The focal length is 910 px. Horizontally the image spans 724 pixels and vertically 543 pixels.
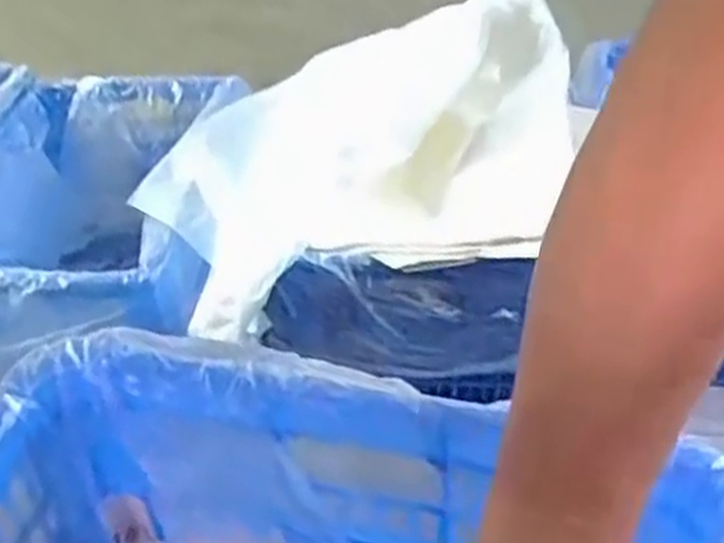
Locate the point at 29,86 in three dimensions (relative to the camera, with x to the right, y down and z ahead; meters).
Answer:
(-0.482, -0.269, 1.305)

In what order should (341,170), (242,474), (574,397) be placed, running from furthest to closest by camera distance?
(341,170) > (242,474) > (574,397)

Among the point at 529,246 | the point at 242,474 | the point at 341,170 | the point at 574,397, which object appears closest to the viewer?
the point at 574,397

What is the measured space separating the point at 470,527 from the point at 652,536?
9.3 centimetres

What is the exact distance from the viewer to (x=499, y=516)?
1.174 feet

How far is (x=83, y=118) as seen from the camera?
1.327 metres

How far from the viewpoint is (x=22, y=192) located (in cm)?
126.1

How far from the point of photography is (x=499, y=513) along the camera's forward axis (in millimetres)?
358

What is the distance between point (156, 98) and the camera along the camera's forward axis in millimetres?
1317

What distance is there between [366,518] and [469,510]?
2.19 inches

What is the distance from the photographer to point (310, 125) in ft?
3.857

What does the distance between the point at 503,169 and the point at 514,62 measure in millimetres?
119

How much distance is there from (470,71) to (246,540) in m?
0.687

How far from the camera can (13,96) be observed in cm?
126.3

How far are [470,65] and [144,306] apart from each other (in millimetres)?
451

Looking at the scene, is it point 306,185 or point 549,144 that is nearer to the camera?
point 549,144

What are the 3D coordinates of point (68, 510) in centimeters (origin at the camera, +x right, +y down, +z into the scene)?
(-15.9, 13.0, 48.7)

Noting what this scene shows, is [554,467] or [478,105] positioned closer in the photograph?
[554,467]

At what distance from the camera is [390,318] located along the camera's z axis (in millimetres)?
964

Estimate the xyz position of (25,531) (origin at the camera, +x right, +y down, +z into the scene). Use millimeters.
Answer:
(-168, 130, 449)

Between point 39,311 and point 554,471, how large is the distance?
2.405 ft

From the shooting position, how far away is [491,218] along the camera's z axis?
1.048 meters
